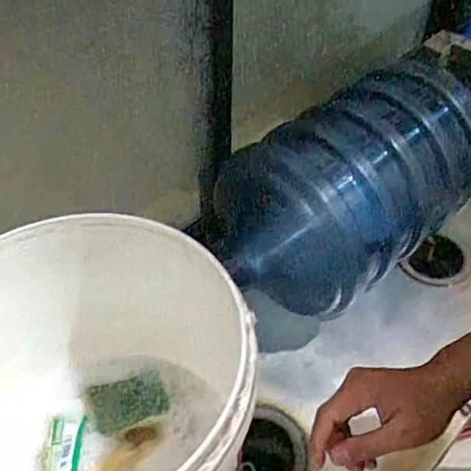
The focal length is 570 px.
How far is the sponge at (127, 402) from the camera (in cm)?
70.9
